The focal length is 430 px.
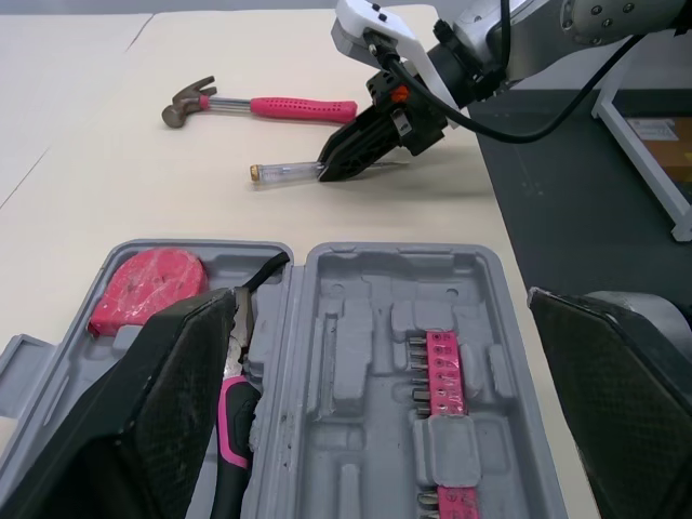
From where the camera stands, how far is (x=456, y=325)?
23.9cm

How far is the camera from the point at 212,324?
0.273 ft

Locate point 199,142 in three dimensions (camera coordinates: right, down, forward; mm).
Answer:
(-135, -107, 382)

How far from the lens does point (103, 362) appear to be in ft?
0.765

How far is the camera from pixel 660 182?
1.293 metres

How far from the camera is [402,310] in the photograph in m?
0.243

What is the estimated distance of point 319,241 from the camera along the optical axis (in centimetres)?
29.6

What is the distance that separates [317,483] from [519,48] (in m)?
0.286

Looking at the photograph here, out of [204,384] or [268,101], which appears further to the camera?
[268,101]

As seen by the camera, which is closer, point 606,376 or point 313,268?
point 606,376

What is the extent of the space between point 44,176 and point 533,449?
16.28 inches

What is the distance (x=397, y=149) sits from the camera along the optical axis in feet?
1.211

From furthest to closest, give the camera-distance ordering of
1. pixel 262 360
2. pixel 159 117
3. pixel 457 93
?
pixel 159 117 → pixel 457 93 → pixel 262 360

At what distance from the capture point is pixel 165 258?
0.864 feet

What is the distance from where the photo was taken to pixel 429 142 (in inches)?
12.29

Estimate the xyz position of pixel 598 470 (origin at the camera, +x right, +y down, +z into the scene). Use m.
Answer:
(0.045, 0.038, 0.075)

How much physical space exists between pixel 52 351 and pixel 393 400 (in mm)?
182

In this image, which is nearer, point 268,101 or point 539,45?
point 539,45

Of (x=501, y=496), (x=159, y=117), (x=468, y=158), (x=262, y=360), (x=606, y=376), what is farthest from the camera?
(x=159, y=117)

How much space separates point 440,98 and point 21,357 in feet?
0.947

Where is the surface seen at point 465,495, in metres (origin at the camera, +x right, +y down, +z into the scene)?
(0.050, 0.100, 0.180)

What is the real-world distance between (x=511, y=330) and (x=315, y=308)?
110 mm

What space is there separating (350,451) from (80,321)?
16.8 centimetres
